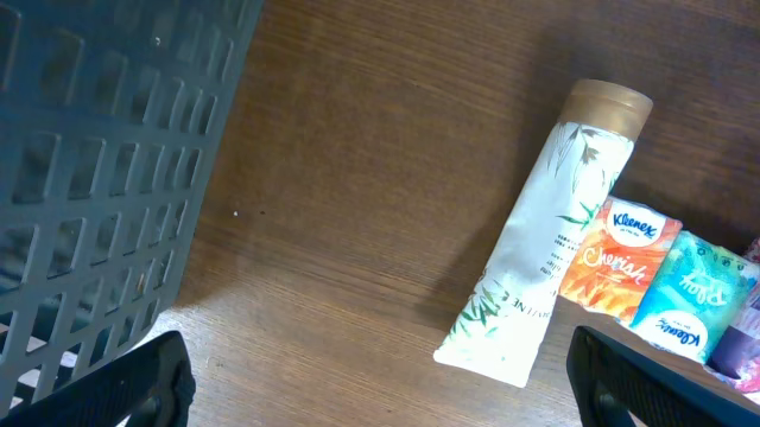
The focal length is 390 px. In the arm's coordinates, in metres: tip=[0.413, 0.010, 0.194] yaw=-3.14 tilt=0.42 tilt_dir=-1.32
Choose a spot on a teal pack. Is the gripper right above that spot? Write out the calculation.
Teal pack: pixel (705, 279)
Going straight down, the gripper lands at: (408, 245)
Gap right in the image: about 0.192 m
Gap up in the image: about -0.013 m
Image right, in the arm's axes = (cos(yaw), sin(yaw)) = (cos(-3.14), sin(-3.14)) = (-1.000, -0.002)
Image up, in the arm's axes = (-sin(yaw), cos(yaw)) = (0.002, -1.000)
Move = gap right * image right + gap up * image up = 0.192 * (-1.000, -0.002) + (-0.013) * (0.002, -1.000) = (-0.192, 0.013) m
Goal = tip + move = (0.413, 0.010) + (-0.192, 0.013) = (0.221, 0.023) m
Length of the move = sqrt((-0.192)^2 + 0.013^2) = 0.192 m
Lined up (within 0.02 m)? 0.192 >= 0.02, so no
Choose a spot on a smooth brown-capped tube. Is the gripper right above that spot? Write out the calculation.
Smooth brown-capped tube: pixel (606, 106)
Going straight down, the gripper lands at: (408, 245)
Gap right in the image: about 0.120 m
Gap up in the image: about 0.093 m
Image right, in the arm's axes = (cos(yaw), sin(yaw)) = (cos(-3.14), sin(-3.14)) = (-1.000, -0.002)
Image up, in the arm's axes = (-sin(yaw), cos(yaw)) = (0.002, -1.000)
Move = gap right * image right + gap up * image up = 0.120 * (-1.000, -0.002) + 0.093 * (0.002, -1.000) = (-0.120, -0.093) m
Goal = tip + move = (0.413, 0.010) + (-0.120, -0.093) = (0.293, -0.083) m
Length of the move = sqrt((-0.120)^2 + (-0.093)^2) = 0.152 m
Lined up (within 0.02 m)? 0.152 >= 0.02, so no
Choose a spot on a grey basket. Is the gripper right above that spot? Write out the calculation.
Grey basket: pixel (122, 67)
Going straight down, the gripper lands at: (408, 245)
Gap right in the image: about -0.117 m
Gap up in the image: about 0.092 m
Image right, in the arm's axes = (cos(yaw), sin(yaw)) = (cos(-3.14), sin(-3.14)) = (-1.000, -0.002)
Image up, in the arm's axes = (-sin(yaw), cos(yaw)) = (0.002, -1.000)
Move = gap right * image right + gap up * image up = -0.117 * (-1.000, -0.002) + 0.092 * (0.002, -1.000) = (0.117, -0.092) m
Goal = tip + move = (0.413, 0.010) + (0.117, -0.092) = (0.530, -0.082) m
Length of the move = sqrt(0.117^2 + (-0.092)^2) = 0.149 m
Lined up (within 0.02 m)? 0.149 >= 0.02, so no
